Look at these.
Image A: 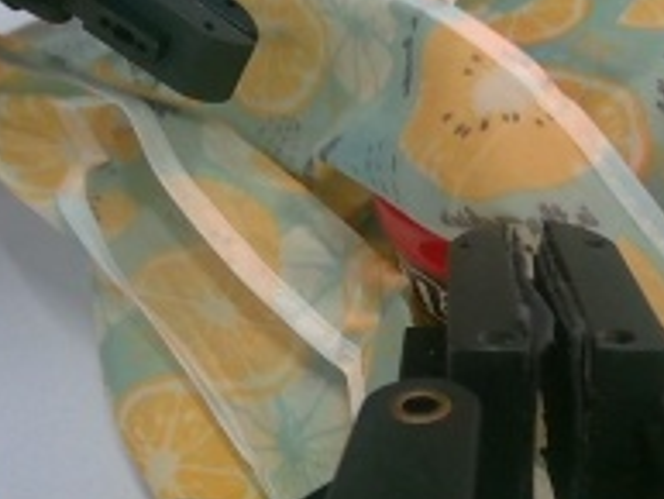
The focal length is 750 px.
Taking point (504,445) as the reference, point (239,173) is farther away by 14.3 cm.
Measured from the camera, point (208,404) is 20.0 cm away.
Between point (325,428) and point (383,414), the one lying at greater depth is point (325,428).
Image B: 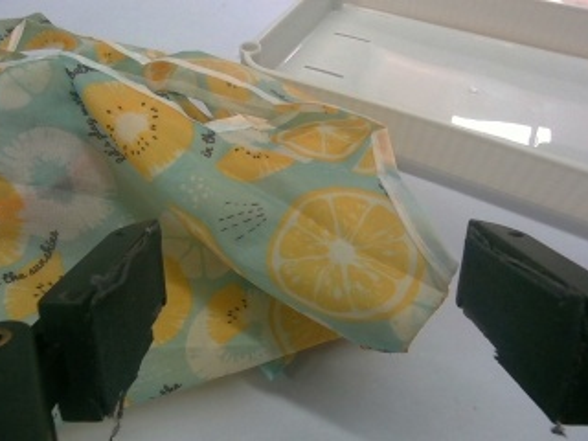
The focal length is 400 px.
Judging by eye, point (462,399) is 19.2 cm from the camera.
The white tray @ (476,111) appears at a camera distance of 31.3 cm.
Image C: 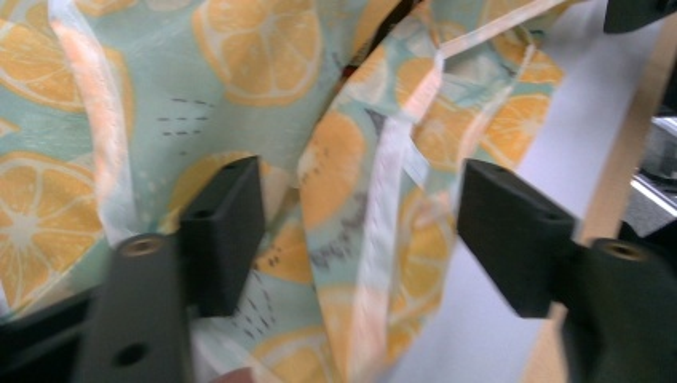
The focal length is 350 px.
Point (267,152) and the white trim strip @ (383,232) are 4.4 cm apart.
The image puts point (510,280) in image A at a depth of 9.1 cm.
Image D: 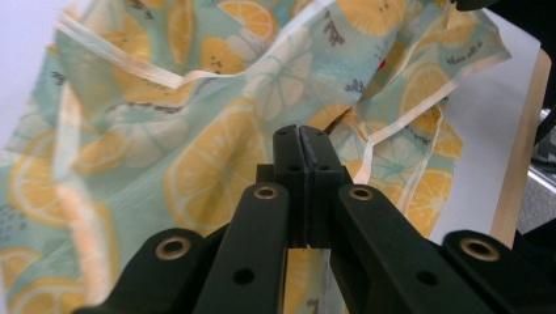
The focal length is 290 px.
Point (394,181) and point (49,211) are 17.4 cm apart.
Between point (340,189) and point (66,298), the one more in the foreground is point (340,189).
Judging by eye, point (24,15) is 20.3 cm from the camera.
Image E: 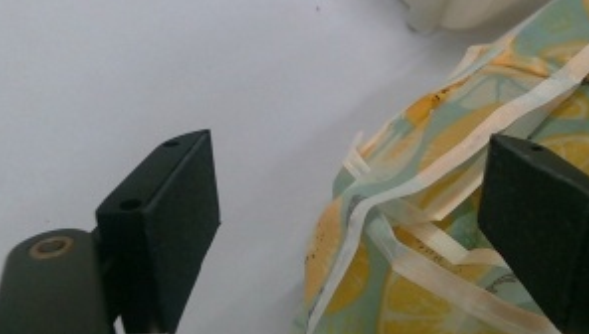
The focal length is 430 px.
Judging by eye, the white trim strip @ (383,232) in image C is 9.4 cm from the camera.
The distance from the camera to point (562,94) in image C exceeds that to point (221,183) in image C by 14.3 cm.
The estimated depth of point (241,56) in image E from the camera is 22.4 cm.
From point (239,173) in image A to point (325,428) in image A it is 7.6 cm.
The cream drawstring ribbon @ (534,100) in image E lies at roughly 13.9 cm from the camera.
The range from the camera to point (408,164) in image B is 27.3 cm.
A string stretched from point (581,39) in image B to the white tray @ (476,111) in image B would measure 12.7 cm.
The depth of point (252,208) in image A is 21.2 cm.
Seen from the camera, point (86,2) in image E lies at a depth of 23.7 cm.
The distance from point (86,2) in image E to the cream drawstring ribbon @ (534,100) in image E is 22.4 cm.
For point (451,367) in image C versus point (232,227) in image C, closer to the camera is point (232,227) in image C.
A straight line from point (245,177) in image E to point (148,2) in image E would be 11.6 cm long.
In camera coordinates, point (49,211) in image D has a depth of 11.8 cm.
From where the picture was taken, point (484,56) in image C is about 17.5 cm away.
